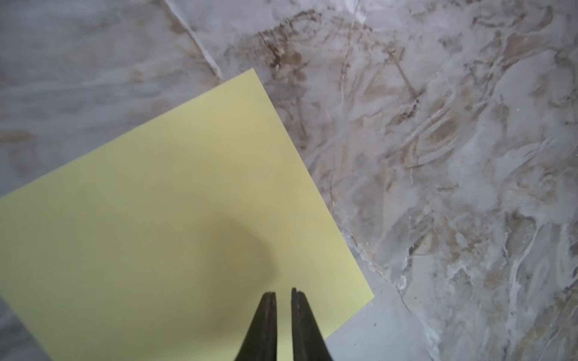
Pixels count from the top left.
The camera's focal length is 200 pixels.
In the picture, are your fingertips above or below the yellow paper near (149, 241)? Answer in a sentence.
In the picture, the fingertips are below the yellow paper near (149, 241).
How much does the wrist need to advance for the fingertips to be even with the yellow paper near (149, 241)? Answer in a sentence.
The approach-axis offset between the TCP and the yellow paper near (149, 241) is 0.014 metres.
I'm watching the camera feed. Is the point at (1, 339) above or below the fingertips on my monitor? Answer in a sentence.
In the camera image, the point at (1, 339) is below the fingertips.
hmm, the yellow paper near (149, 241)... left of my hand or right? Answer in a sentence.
Horizontally, the yellow paper near (149, 241) is offset from the gripper to the left.
